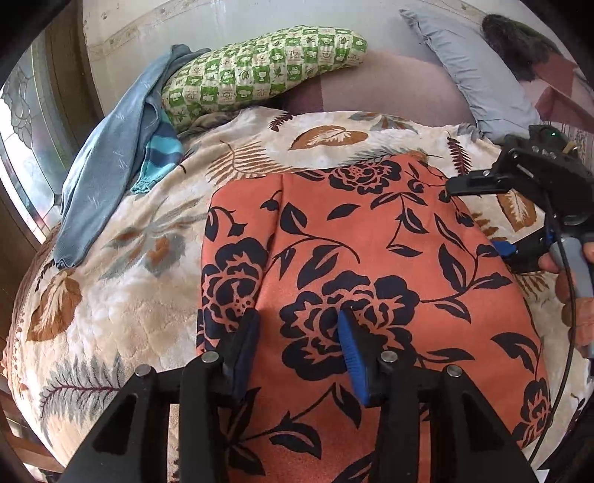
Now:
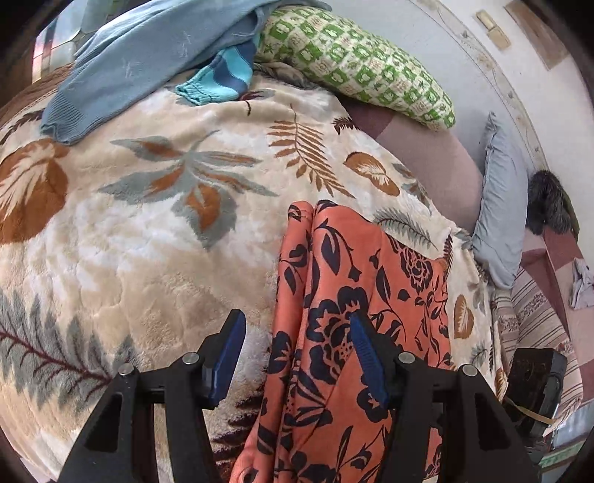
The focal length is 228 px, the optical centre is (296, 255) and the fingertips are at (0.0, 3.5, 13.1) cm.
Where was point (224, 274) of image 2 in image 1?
[172, 288]
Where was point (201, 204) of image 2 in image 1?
[154, 251]
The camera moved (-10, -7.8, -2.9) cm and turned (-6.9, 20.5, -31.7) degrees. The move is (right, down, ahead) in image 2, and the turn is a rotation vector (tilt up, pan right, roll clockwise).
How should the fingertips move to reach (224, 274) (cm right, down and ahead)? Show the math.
In image 1: (172, 288)
Lens distortion: too large to triangulate
Estimated depth ≈ 15.3 cm
Right of the camera ≈ -5.0 cm
Down from the camera ≈ 1.3 cm
From the fingertips = (right, down, depth) - fingertips = (-5.0, 1.3, 15.3) - (0.0, 3.5, 13.1) = (-5.0, -2.2, 2.2) cm
Is that point where the fingertips would close? no
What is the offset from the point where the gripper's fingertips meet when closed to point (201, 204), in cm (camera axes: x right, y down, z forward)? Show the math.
In image 1: (154, 251)
Lens distortion: too large to triangulate
Estimated depth ≈ 16.4 cm
Right of the camera ≈ -7.4 cm
Down from the camera ≈ -4.0 cm
From the fingertips = (right, down, depth) - fingertips = (-7.4, -4.0, 16.4) - (0.0, 3.5, 13.1) = (-7.4, -7.5, 3.3) cm
Is that point where the fingertips would close? no
